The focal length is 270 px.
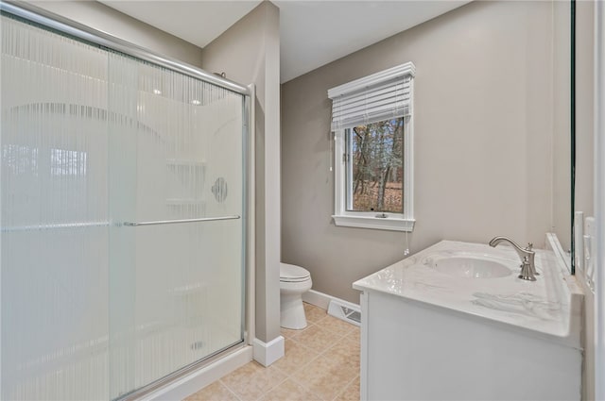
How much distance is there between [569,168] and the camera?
1071mm

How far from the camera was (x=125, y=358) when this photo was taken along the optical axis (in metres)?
1.30

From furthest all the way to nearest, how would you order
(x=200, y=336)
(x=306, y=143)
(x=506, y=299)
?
(x=306, y=143)
(x=200, y=336)
(x=506, y=299)

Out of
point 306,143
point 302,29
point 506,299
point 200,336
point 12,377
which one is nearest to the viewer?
point 506,299

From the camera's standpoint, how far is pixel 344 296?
248 centimetres

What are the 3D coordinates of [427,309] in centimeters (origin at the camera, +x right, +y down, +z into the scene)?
(39, 34, 85)

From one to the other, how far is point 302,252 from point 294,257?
13 centimetres

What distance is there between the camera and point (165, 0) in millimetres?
1831

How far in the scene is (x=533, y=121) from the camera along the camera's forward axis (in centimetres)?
159

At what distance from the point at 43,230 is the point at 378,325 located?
52.5 inches

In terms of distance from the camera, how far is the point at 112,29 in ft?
6.26

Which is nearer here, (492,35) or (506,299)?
(506,299)

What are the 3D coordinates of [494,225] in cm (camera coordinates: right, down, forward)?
(121, 15, 172)

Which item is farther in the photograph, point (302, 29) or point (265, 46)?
point (302, 29)

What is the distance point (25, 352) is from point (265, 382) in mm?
1102

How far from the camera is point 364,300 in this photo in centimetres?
99

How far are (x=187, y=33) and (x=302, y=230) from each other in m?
2.00

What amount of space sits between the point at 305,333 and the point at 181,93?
6.20 feet

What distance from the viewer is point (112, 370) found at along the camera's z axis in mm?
1253

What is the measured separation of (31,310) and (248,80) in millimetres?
1634

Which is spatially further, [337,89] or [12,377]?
[337,89]

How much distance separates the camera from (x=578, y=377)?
638mm

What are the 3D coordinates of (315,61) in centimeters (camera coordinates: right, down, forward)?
(12, -130, 257)
